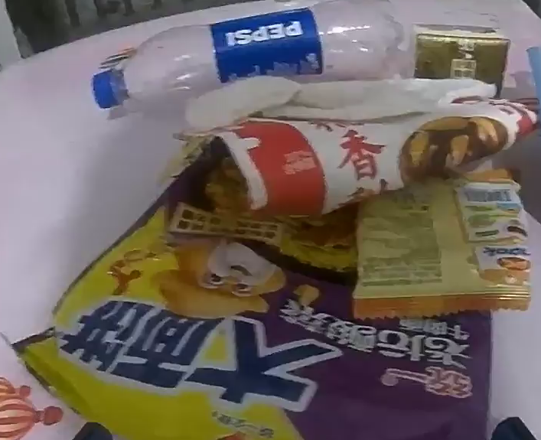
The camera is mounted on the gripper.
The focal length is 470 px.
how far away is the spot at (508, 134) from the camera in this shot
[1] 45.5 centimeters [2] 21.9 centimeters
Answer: 2
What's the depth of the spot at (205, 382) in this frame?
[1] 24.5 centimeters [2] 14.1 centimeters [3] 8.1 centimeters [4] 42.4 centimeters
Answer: 2
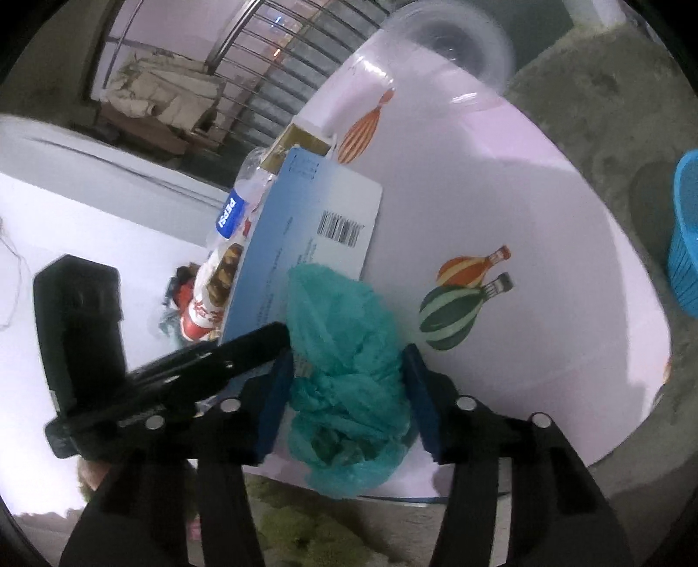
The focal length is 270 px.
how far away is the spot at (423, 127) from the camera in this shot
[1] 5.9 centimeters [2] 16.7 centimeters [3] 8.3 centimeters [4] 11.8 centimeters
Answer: 2
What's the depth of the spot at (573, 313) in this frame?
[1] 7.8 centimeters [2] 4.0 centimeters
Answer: 1
